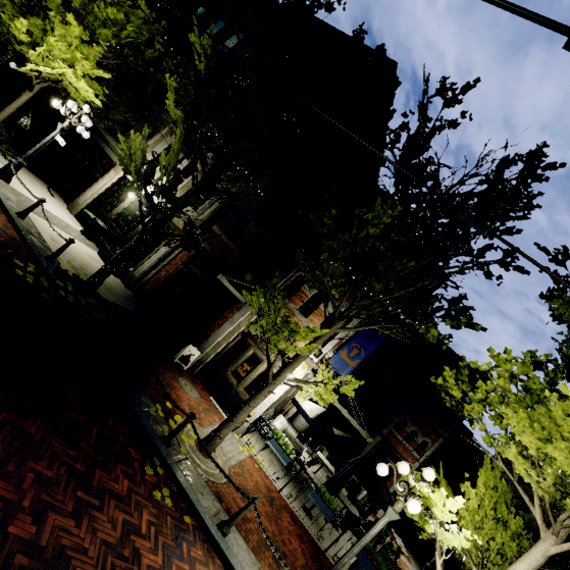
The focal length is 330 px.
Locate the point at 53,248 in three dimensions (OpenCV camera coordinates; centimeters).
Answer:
(-697, -108, 973)

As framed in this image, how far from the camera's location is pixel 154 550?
177 inches

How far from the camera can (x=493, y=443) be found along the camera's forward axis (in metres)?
6.45

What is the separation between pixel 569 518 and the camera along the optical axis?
18.2 ft

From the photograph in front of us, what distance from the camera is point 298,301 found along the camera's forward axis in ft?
39.2

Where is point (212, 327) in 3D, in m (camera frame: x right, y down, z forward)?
(-2.74, 1.64, 12.14)

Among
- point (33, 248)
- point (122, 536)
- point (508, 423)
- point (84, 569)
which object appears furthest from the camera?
point (33, 248)

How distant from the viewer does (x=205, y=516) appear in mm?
5791

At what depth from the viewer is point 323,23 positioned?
15.1 metres

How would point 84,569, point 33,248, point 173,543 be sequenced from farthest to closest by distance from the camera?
point 33,248 → point 173,543 → point 84,569

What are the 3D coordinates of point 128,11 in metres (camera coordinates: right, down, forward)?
(-5.52, -9.59, 11.84)

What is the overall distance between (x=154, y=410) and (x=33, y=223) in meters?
7.15

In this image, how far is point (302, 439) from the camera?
47.7 feet

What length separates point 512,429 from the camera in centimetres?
591

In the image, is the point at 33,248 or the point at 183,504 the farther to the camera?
the point at 33,248

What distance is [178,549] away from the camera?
489 cm

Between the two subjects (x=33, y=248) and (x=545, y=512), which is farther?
(x=33, y=248)

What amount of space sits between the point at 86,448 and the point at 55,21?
42.1 ft

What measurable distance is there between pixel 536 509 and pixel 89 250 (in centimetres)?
1498

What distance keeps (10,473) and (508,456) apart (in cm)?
784

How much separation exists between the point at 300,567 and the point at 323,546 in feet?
8.28

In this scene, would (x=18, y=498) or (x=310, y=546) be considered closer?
(x=18, y=498)

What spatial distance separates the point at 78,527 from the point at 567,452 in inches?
282
